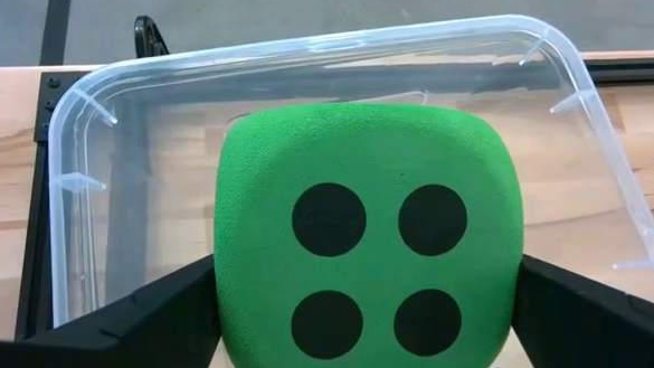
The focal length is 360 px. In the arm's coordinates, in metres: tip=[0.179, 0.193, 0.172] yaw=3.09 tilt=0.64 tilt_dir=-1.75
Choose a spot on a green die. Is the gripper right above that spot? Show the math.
Green die: pixel (367, 246)
Spot straight below the gripper: (367, 261)
Gap right in the picture ≈ -0.005 m
Gap up in the picture ≈ 0.000 m
Picture right, in the arm's axes = (cos(yaw), sin(yaw)) = (cos(3.09), sin(3.09)) = (-0.999, 0.052)
Picture up, in the arm's axes = (-sin(yaw), cos(yaw)) = (-0.052, -0.999)
Move = gap right × picture right + gap up × picture up = -0.005 × (-0.999, 0.052) + 0.000 × (-0.052, -0.999) = (0.005, 0.000) m
New position = tip + move = (0.179, 0.193) + (0.005, 0.000) = (0.184, 0.193) m
Distance to move = √(0.005² + 0.000²) = 0.005 m
Lined up (within 0.02 m)? 0.005 < 0.02, so yes
